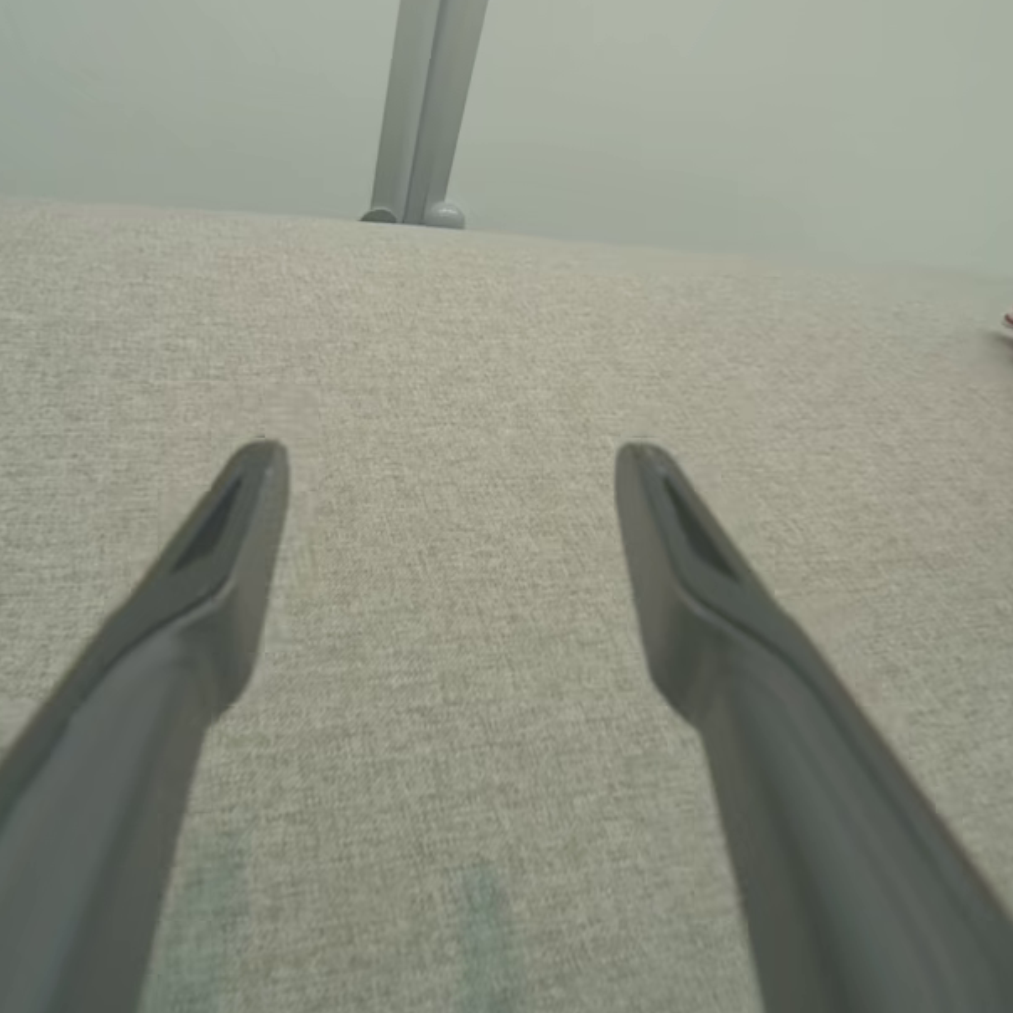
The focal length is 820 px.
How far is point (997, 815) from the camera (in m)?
0.180
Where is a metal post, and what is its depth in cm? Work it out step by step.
Position in the image: (443, 31)
Edge pixels: (395, 26), (478, 40)
Size in pixels = √((478 - 395)² + (40 - 26)²) = 84 px
Real size ≈ 6.9 cm
Distance from the camera = focal length × real size / size in pixels = 820 × 6.9 / 84 = 67.4 cm
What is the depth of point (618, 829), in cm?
16.1
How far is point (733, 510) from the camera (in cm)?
24.3
